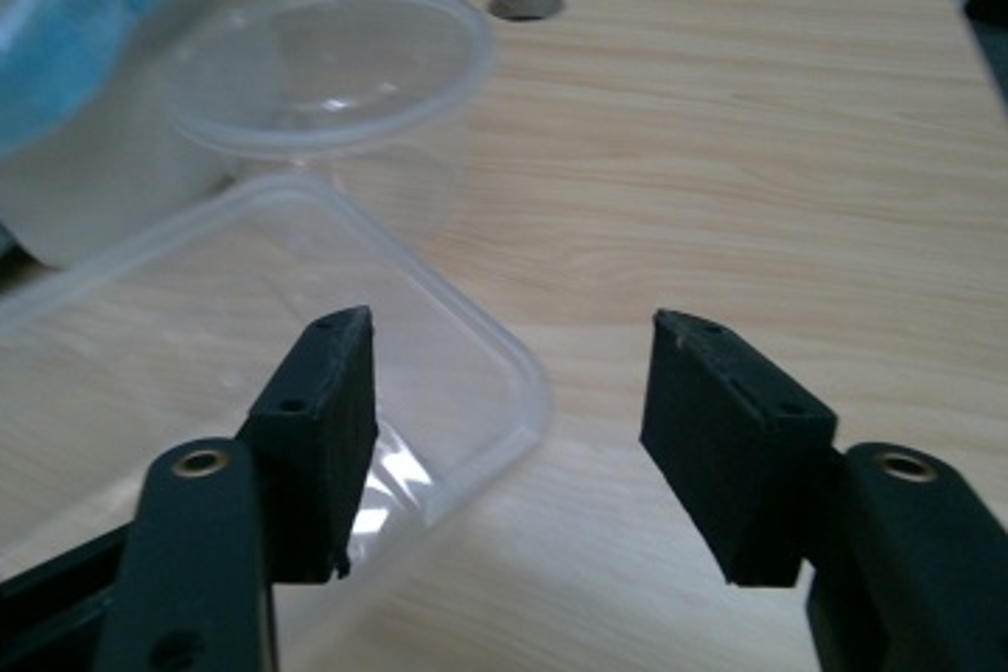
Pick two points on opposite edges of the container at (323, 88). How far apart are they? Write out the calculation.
Physical size ≈ 13.2 cm
Edge pixels: (174, 54), (463, 125)
Size in pixels = √((463 - 174)² + (125 - 54)²) = 298 px
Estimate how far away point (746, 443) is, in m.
0.07
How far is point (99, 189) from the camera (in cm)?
23.1
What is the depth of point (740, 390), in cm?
7.8
